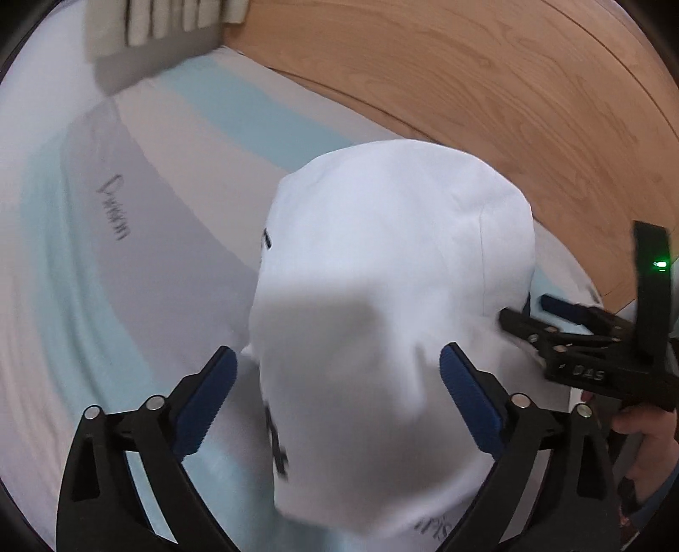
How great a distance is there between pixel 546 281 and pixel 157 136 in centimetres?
69.3

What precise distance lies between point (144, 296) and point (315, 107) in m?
0.471

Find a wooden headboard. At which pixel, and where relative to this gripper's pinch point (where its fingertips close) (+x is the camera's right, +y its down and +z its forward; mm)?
(467, 84), offset (220, -367, 183)

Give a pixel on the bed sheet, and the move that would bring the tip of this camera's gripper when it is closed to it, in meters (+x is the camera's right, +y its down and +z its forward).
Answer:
(127, 254), offset (-0.264, -0.068, 0.123)

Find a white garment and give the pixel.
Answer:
(381, 297)

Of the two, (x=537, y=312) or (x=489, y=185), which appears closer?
(x=489, y=185)

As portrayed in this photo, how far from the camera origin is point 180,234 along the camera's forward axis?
11.13 inches

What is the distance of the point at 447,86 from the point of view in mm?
340

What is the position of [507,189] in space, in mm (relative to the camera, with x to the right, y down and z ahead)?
(165, -89, 206)

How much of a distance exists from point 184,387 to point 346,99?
608 mm

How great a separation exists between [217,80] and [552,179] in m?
0.735

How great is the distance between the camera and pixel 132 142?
33.1cm

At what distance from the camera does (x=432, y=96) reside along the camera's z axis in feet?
1.214

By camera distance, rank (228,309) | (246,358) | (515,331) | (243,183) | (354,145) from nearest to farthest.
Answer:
1. (515,331)
2. (246,358)
3. (228,309)
4. (243,183)
5. (354,145)

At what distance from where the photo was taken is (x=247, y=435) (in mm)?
179

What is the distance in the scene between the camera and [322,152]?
0.392 m

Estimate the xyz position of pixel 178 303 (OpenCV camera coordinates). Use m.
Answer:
(-0.169, 0.025, 0.244)

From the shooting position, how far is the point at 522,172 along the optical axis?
344mm

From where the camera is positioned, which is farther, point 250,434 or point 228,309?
point 228,309

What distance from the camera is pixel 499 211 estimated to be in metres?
0.207
